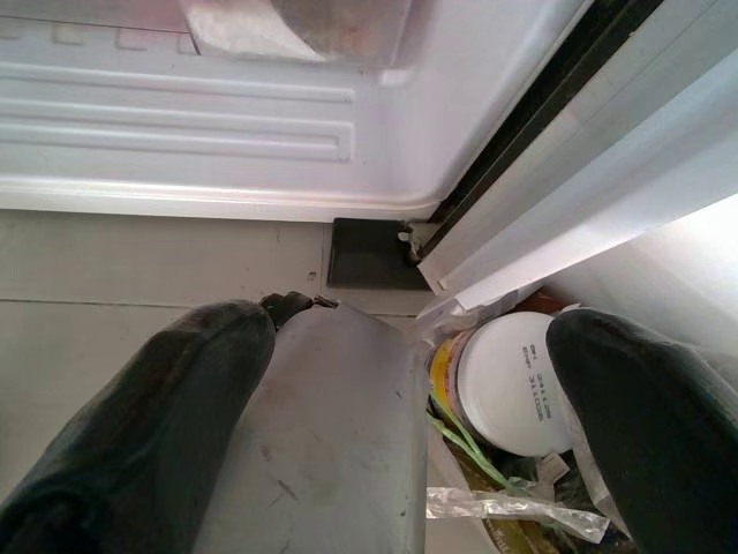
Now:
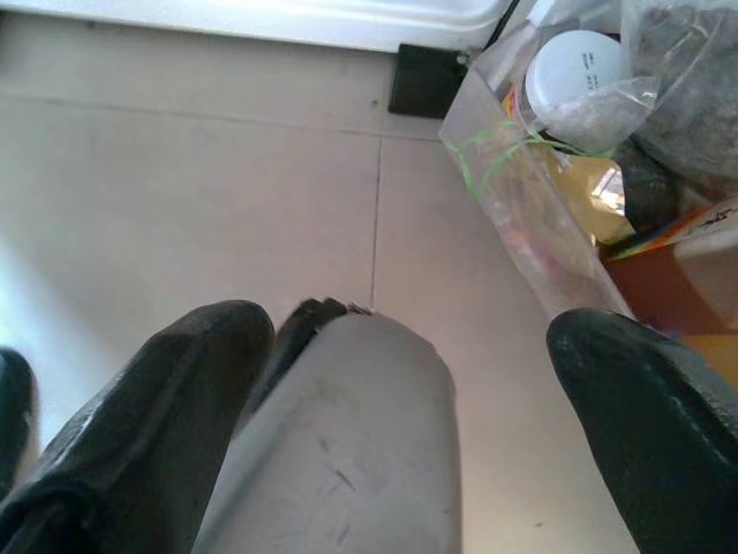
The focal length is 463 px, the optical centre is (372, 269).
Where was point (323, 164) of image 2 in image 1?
hidden
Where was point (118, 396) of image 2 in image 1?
on the gripper
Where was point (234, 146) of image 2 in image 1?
hidden
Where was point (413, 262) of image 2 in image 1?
hidden
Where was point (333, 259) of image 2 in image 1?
hidden
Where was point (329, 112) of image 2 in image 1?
hidden
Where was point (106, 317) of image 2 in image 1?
out of view
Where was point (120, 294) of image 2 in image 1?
out of view
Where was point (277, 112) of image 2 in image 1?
hidden
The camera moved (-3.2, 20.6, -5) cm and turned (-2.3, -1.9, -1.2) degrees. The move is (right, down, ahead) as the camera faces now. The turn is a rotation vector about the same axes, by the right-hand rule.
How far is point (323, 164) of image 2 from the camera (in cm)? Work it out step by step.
Match in image 1: hidden, so can't triangulate
Depth ~ 46.6 cm
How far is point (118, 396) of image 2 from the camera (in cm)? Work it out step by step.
Match in image 1: it moves with the camera, so can't triangulate
Depth ~ 6.3 cm
